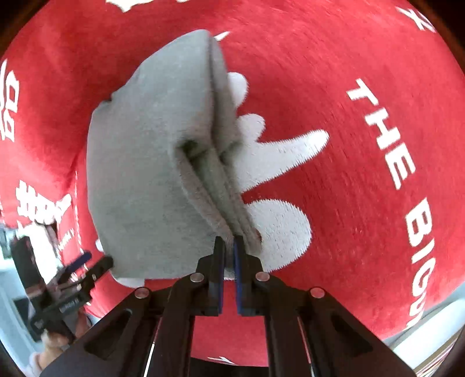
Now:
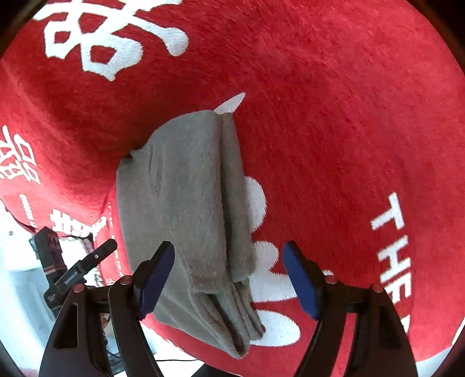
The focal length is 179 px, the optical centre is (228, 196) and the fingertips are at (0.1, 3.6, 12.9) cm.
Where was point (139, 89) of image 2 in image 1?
[144, 22]
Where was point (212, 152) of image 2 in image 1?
[203, 47]
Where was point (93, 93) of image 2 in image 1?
[104, 19]
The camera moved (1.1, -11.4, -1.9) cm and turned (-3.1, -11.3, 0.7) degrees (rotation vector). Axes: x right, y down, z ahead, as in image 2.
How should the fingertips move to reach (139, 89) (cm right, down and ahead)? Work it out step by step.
Match in image 1: (144, 22)
Lens distortion: too large to triangulate
Depth ≈ 17.3 cm
Right of the camera ≈ -11.0 cm
Down from the camera ≈ -13.3 cm
Offset = (right, down, depth) - fingertips = (-11.0, -13.3, 17.3) - (0.1, 3.6, 12.9) = (-11.1, -16.9, 4.4) cm
Between the fingers? no
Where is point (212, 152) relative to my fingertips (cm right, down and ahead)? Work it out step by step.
Match in image 1: (203, 47)
Lens distortion: too large to triangulate
Depth ≈ 14.2 cm
Right of the camera = (x - centre x) · depth / focal length = (212 - 228) · 14.2 / 179 = -1.3 cm
Down from the camera = (y - centre y) · depth / focal length = (152 - 196) · 14.2 / 179 = -3.5 cm
Offset = (right, down, depth) - fingertips = (-1.3, -3.5, 14.2) - (0.1, 3.6, 12.9) = (-1.4, -7.1, 1.3) cm
Between the fingers? no
